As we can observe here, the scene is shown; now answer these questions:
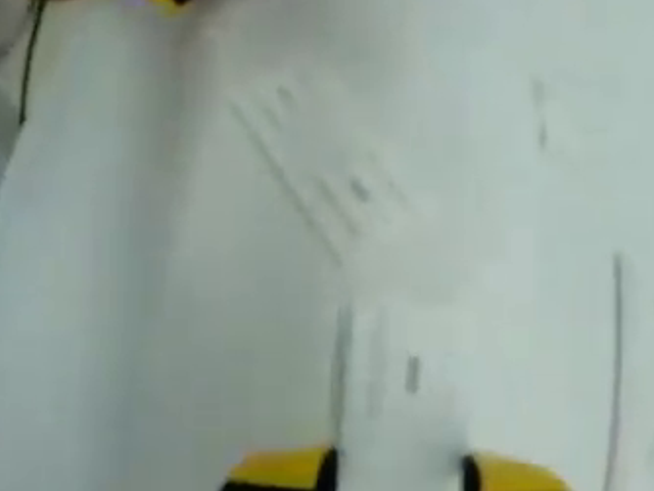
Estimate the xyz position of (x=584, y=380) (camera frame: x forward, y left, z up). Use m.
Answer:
(0.127, -0.096, -0.051)

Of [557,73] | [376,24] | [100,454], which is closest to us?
[100,454]

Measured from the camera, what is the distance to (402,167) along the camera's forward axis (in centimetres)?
16.4

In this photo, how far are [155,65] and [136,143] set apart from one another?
0.175 feet

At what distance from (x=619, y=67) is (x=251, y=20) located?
0.21 meters

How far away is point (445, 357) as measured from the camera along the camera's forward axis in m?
0.14

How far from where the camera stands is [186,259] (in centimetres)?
16.4

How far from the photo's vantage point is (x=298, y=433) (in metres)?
0.14

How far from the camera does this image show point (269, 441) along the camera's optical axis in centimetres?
13.7

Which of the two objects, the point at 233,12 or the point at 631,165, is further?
the point at 233,12

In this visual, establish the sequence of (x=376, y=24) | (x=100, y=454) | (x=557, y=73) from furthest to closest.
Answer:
(x=376, y=24) > (x=557, y=73) > (x=100, y=454)

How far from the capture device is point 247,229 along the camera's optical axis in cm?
16.4

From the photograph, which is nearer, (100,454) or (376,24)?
(100,454)

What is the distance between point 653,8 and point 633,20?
1.43 inches

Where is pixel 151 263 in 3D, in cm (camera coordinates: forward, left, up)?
(16.5, 7.6, -0.7)

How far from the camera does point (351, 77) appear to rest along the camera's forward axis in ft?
0.60

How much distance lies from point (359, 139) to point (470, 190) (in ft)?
0.17

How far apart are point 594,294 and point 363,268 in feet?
0.30

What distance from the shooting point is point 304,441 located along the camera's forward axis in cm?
13.6

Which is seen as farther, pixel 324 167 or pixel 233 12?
pixel 233 12

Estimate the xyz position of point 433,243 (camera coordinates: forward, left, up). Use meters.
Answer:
(0.152, -0.040, 0.001)

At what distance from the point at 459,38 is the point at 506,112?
0.05 metres

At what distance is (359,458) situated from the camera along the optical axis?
119 mm
